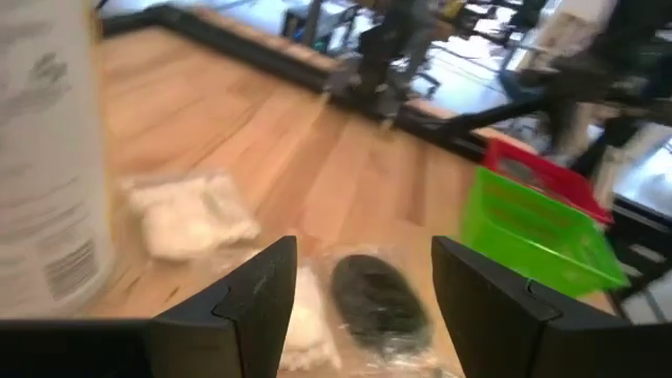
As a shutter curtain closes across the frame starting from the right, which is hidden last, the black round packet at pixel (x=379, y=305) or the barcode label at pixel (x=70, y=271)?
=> the barcode label
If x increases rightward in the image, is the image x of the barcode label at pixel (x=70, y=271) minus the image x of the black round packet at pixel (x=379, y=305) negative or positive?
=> negative
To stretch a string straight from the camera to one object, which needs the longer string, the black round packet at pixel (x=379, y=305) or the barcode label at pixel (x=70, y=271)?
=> the black round packet
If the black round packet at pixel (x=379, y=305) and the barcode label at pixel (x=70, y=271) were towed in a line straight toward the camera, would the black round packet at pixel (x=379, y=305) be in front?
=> no
